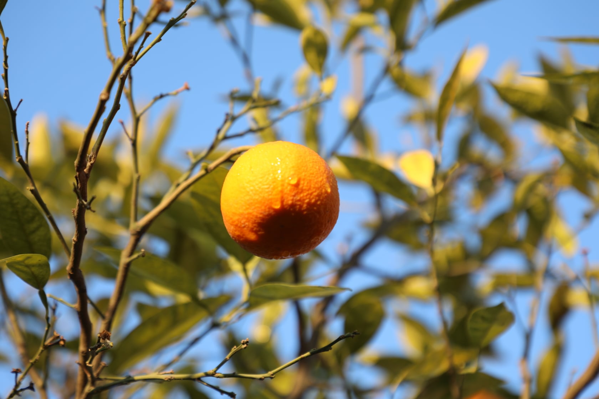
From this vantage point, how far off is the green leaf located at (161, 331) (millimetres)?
~554 millimeters

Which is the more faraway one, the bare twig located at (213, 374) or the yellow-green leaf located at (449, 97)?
The yellow-green leaf

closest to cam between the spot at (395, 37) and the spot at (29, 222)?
The spot at (29, 222)

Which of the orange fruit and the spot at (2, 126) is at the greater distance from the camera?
The spot at (2, 126)

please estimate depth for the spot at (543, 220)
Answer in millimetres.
~723 millimeters

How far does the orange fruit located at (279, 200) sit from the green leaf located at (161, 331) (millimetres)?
~158 millimeters

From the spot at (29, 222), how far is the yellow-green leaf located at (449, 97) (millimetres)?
~301 millimeters

